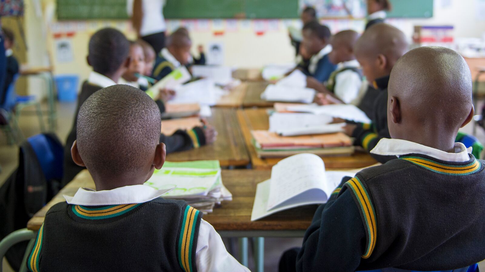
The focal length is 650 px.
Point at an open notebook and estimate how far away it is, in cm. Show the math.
Pixel: (295, 185)
Edge pixels: (252, 206), (354, 173)
Size in pixels = sqrt((354 - 252)^2 + (206 - 173)^2) = 107 px
True size: about 22.0 cm
Depth = focal length * true size / size in pixels = 650 * 22.0 / 107 = 133.6 cm
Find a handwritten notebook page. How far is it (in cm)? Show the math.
Pixel: (295, 177)
Edge pixels: (266, 207), (321, 160)
Size in pixels = sqrt((321 - 266)^2 + (207 - 160)^2) = 72 px
True size: about 15.1 cm
Depth = focal length * true size / size in pixels = 650 * 15.1 / 72 = 136.3 cm
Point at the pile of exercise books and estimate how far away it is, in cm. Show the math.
Pixel: (192, 183)
Edge pixels: (152, 175), (231, 194)
Size in pixels = sqrt((231 - 152)^2 + (194 - 175)^2) = 81 px
True size: about 16.8 cm
Depth = focal length * true size / size in pixels = 650 * 16.8 / 81 = 134.8 cm
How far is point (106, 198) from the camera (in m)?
1.057
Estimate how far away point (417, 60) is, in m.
1.109
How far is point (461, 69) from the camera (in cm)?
109.1
